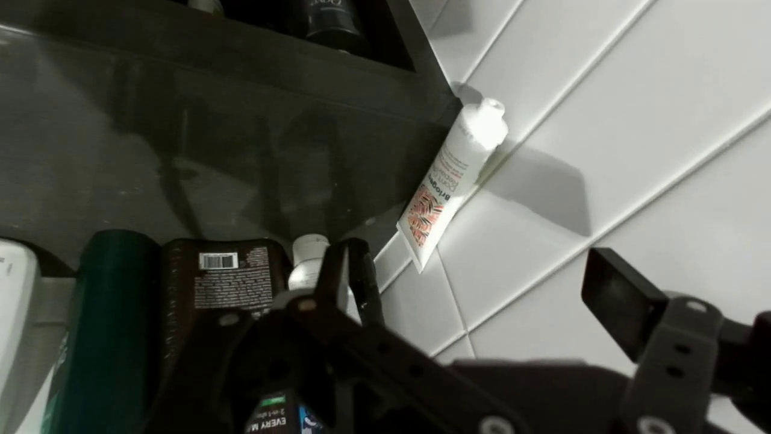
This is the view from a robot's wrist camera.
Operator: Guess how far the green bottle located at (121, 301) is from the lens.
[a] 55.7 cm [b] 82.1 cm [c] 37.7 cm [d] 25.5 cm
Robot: d
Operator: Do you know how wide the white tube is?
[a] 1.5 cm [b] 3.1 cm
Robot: b
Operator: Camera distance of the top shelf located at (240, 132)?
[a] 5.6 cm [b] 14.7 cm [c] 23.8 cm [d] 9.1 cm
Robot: c
